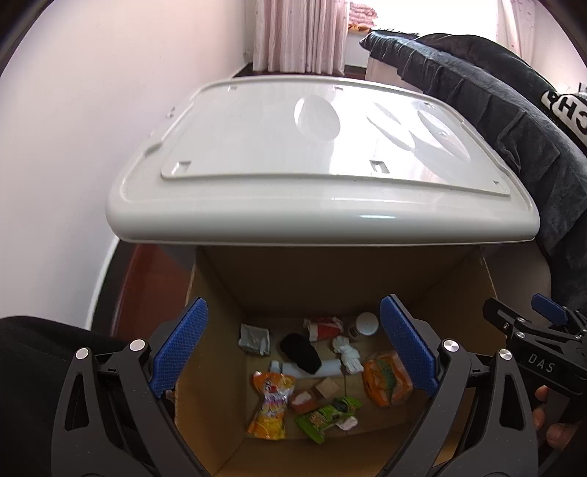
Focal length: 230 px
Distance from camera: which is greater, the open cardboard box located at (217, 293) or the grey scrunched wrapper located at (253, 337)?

I think the grey scrunched wrapper.

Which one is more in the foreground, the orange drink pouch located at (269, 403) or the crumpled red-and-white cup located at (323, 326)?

The orange drink pouch is nearer the lens.

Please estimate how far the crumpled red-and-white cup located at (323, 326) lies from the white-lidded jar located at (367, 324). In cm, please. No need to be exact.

approx 9 cm

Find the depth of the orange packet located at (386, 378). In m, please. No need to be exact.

Close to 0.38 m.

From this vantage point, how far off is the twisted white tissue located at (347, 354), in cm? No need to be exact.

It's 41 cm away.

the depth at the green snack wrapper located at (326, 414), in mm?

The camera is 326 mm from the green snack wrapper located at (326, 414).

